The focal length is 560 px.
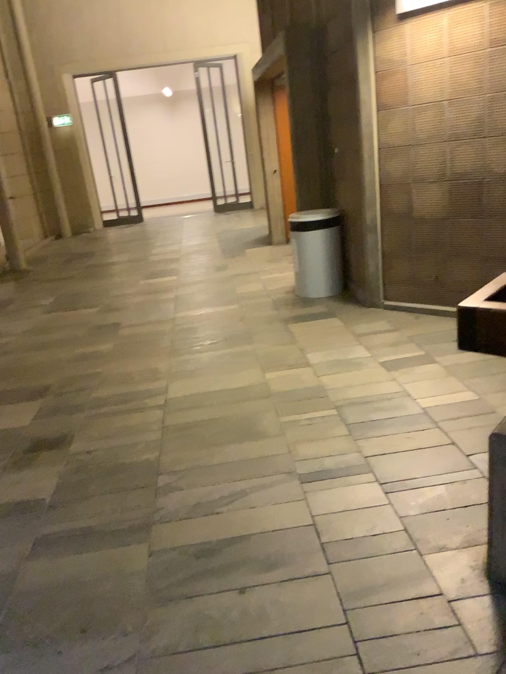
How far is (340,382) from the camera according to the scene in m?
3.17

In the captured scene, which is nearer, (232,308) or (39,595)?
(39,595)

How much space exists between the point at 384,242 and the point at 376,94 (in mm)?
1033

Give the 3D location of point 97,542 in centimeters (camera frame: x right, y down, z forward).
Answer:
(-57, 79, 207)

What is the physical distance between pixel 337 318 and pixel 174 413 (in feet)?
5.62

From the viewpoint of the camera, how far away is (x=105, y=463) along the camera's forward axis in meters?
2.61

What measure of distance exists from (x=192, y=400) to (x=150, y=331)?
4.60 feet

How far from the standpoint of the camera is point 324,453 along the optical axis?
249 centimetres

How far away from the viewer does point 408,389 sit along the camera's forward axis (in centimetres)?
297

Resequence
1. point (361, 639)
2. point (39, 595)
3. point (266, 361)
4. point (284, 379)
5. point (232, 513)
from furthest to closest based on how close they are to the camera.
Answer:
1. point (266, 361)
2. point (284, 379)
3. point (232, 513)
4. point (39, 595)
5. point (361, 639)

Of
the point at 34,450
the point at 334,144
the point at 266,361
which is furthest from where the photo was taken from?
the point at 334,144

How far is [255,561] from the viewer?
188cm

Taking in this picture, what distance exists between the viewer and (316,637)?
1.57m

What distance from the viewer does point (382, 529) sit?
6.43 feet

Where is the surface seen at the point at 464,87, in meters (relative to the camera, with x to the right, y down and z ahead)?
(1.32, -1.52, 3.49)

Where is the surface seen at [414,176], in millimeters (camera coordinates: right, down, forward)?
(1131, -1071, 3906)

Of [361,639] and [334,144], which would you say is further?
[334,144]

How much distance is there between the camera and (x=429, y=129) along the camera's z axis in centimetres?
372

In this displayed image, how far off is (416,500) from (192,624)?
0.93 m

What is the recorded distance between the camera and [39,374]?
150 inches

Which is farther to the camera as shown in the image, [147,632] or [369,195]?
[369,195]

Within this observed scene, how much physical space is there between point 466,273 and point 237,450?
222 cm

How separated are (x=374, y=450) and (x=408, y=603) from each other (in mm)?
866
